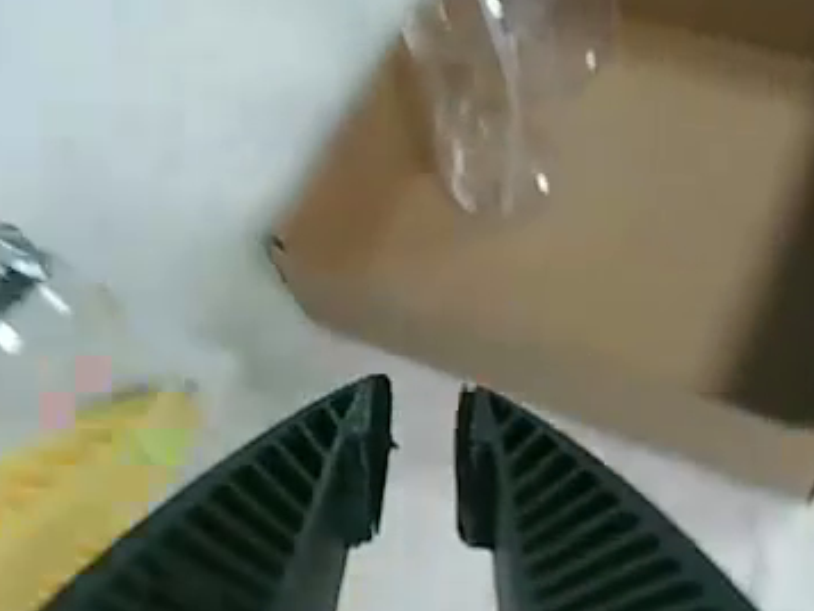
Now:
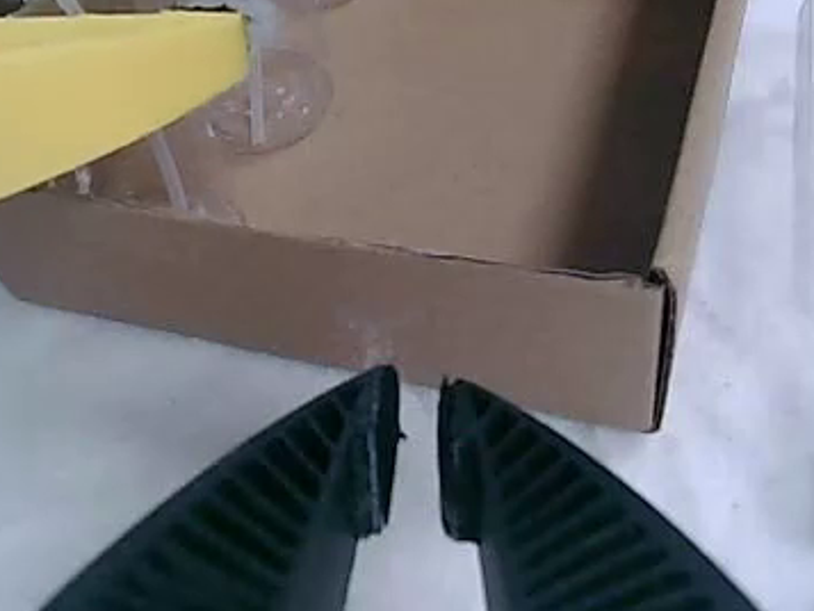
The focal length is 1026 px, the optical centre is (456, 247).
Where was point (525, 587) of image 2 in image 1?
on the gripper
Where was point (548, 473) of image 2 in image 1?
on the gripper
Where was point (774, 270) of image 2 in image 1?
out of view
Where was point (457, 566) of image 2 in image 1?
out of view
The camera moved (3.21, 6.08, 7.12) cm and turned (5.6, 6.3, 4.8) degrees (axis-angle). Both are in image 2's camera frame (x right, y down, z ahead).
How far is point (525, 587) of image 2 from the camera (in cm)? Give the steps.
Match in image 1: it moves with the camera, so can't triangulate
Depth: about 9.8 cm
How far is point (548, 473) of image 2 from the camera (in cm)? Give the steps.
Match in image 1: it moves with the camera, so can't triangulate
Depth: about 11.7 cm
